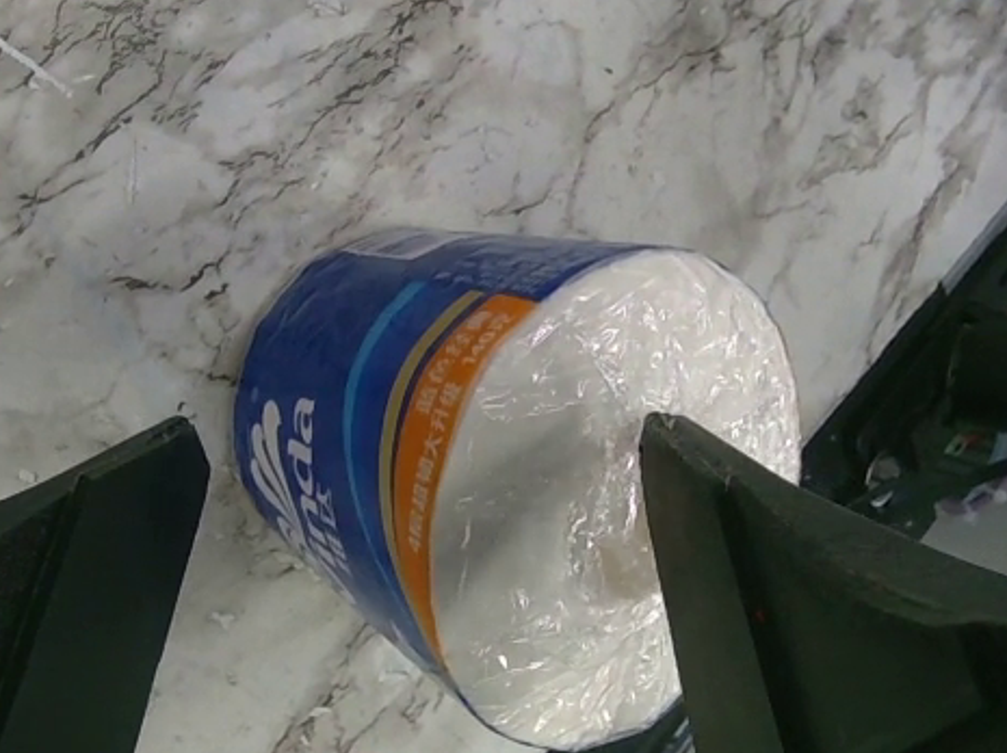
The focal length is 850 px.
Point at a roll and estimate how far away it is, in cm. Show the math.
Position in the image: (445, 394)
Opposite edges: (396, 641), (611, 246)
Size in the image = √((611 - 396)² + (641 - 246)²) = 450 px
True size ≈ 8.7 cm
Distance from the camera = focal length · true size / size in the image = 850 · 8.7 / 450 = 16.4 cm
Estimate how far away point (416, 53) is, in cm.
24.5
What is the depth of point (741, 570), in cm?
9.7
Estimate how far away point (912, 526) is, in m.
0.47
